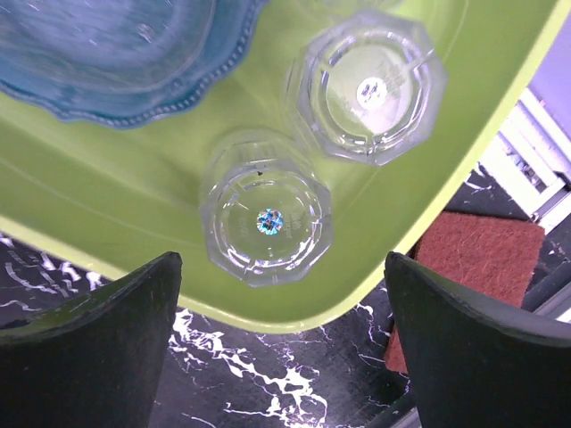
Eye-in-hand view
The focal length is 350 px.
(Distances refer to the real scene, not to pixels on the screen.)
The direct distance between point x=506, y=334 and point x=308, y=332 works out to 24.8 centimeters.
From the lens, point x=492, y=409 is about 7.3 centimeters away.
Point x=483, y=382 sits 7.6 centimeters from the camera.
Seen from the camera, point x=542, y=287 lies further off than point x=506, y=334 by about 24.7 centimeters.
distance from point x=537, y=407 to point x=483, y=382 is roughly 1.3 centimeters
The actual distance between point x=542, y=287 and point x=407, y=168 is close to 20.9 centimeters.
